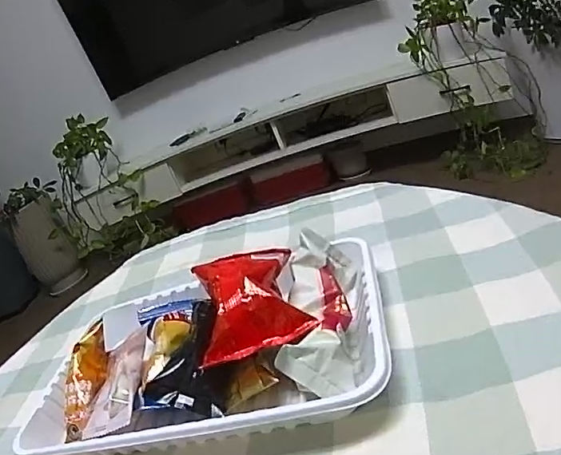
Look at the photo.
[request] Taking depth into account, what's the distance between the spot at [454, 291] and the checked counter at pixel [550, 396]?
[reply] 0.13 metres.
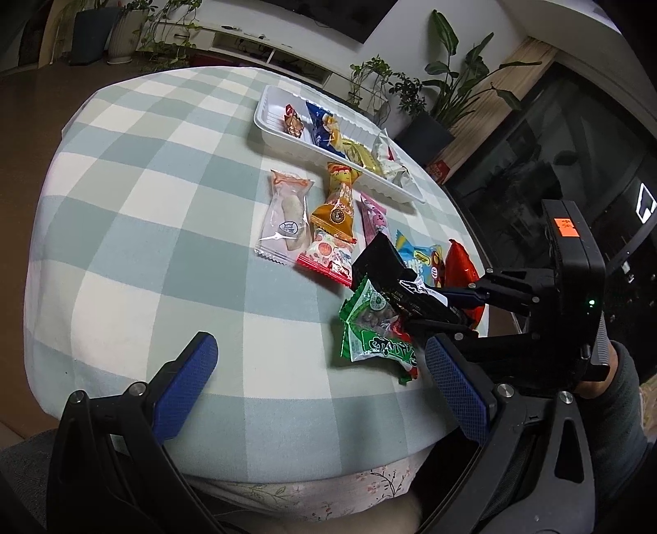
[request] Taking depth into account, what's the distance between the orange packet at pixel [339, 201] and the red-and-white packet at pixel [329, 259]?
[reply] 0.06 metres.
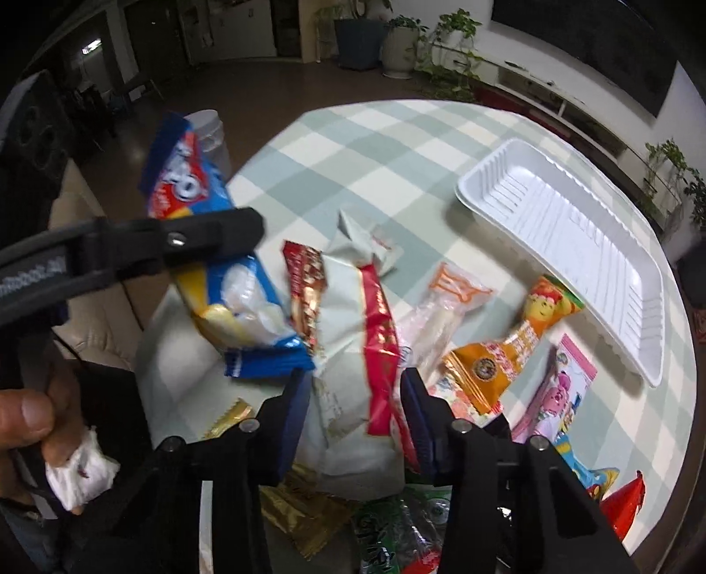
[request] Taking depth into account, what's the distance between the orange packet at pixel [507, 353] and the empty white foam tray at pixel [573, 247]?
[reply] 0.18 metres.
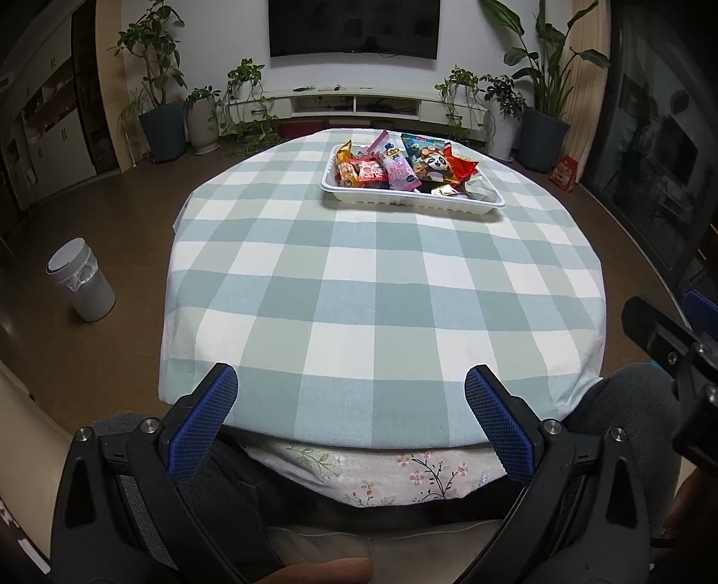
[request] Taking depth into account, what's the distance between the green-and-white checked cloth at pixel [382, 279] and the white tray at pixel [414, 200]?
[reply] 0.16 metres.
